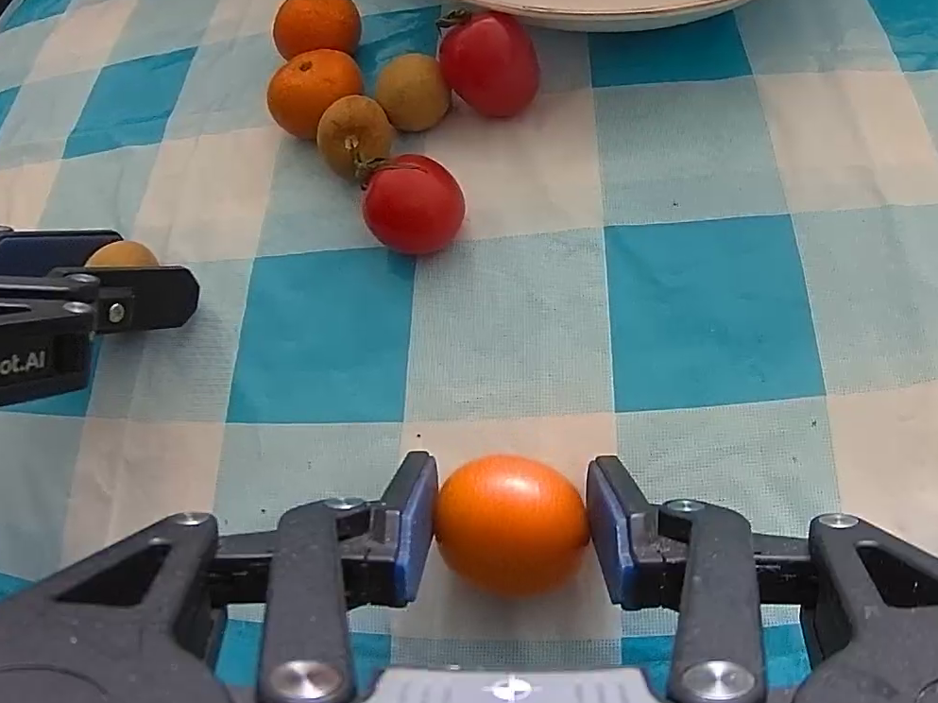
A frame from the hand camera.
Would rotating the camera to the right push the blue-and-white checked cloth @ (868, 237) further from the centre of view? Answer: no
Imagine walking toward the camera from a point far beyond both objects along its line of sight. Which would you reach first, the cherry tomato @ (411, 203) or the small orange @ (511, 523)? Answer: the cherry tomato
